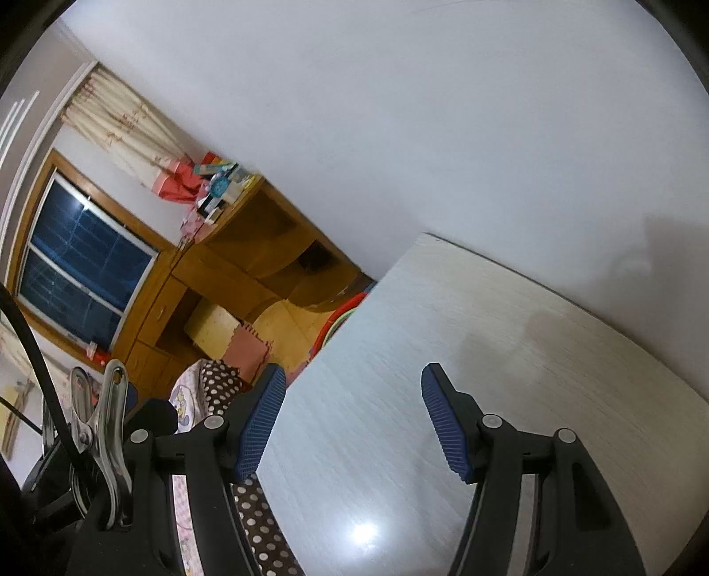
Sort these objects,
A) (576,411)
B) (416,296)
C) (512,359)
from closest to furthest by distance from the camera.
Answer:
1. (576,411)
2. (512,359)
3. (416,296)

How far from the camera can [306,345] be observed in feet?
5.130

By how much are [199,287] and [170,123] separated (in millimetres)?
1266

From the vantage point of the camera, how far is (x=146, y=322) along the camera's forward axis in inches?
61.65

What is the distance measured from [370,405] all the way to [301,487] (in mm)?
138

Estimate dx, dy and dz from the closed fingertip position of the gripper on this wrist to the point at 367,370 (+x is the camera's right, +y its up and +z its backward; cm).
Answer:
(1.2, -4.5, -17.1)

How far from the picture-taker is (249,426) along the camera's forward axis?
0.077m

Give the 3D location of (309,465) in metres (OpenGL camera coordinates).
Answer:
(-0.055, -0.198, -0.277)

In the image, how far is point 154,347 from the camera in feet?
5.477

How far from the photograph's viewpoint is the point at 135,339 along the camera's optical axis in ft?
5.082

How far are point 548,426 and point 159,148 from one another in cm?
221.7

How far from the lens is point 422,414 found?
0.241 metres

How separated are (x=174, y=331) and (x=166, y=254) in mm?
687

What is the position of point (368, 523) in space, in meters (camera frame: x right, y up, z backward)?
(0.013, -0.229, -0.207)

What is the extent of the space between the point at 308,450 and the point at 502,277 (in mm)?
296

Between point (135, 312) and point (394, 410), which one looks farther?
point (135, 312)

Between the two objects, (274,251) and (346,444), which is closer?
(346,444)

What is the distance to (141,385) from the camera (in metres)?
1.681

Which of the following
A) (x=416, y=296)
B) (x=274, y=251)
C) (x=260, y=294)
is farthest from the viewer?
(x=260, y=294)

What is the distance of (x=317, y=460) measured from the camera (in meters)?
0.275

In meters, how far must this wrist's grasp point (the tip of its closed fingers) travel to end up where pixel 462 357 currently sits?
0.159

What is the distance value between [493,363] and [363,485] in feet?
0.590

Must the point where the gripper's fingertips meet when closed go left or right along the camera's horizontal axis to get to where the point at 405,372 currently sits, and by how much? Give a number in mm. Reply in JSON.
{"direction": "right", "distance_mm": 51}

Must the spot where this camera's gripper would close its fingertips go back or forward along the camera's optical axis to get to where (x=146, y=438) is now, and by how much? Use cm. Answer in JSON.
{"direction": "back", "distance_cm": 6.7}

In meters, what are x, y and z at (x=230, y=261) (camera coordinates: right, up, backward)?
(-0.713, 0.212, -1.426)

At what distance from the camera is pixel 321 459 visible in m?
0.273

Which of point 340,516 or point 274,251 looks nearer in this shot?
point 340,516
